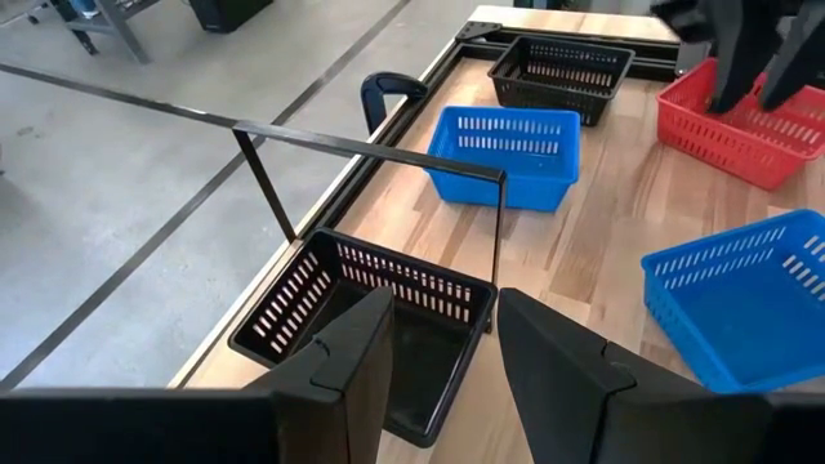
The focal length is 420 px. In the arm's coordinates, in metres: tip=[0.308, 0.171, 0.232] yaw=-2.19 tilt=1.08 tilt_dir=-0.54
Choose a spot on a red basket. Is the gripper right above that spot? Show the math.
Red basket: pixel (757, 143)
Going straight down, the gripper lands: below the image
Error right in the image ≈ 0.297 m
Error up in the image ≈ 0.276 m
Image right, in the arm's axes = (cos(yaw), sin(yaw)) = (cos(-2.19), sin(-2.19)) = (-0.580, -0.814)
Image up, in the arm's axes = (-sin(yaw), cos(yaw)) = (0.814, -0.580)
Move = error right · image right + error up · image up = 0.297 · (-0.580, -0.814) + 0.276 · (0.814, -0.580) = (0.052, -0.402) m
Goal = tip + move = (0.308, 0.171) + (0.052, -0.402) = (0.360, -0.231) m
Distance to move = √(0.052² + (-0.402)²) = 0.405 m
Lined up (within 0.02 m)? 0.405 ≥ 0.02, so no
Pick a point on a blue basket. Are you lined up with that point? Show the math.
Blue basket: pixel (517, 141)
Going straight down, the gripper lands: below the image
Error right in the image ≈ 0.081 m
Error up in the image ≈ 0.357 m
Image right, in the arm's axes = (cos(yaw), sin(yaw)) = (cos(-2.19), sin(-2.19)) = (-0.580, -0.814)
Image up, in the arm's axes = (-sin(yaw), cos(yaw)) = (0.814, -0.580)
Move = error right · image right + error up · image up = 0.081 · (-0.580, -0.814) + 0.357 · (0.814, -0.580) = (0.244, -0.273) m
Goal = tip + move = (0.308, 0.171) + (0.244, -0.273) = (0.552, -0.102) m
Distance to move = √(0.244² + (-0.273)²) = 0.366 m
Lined up (within 0.02 m)? 0.366 ≥ 0.02, so no
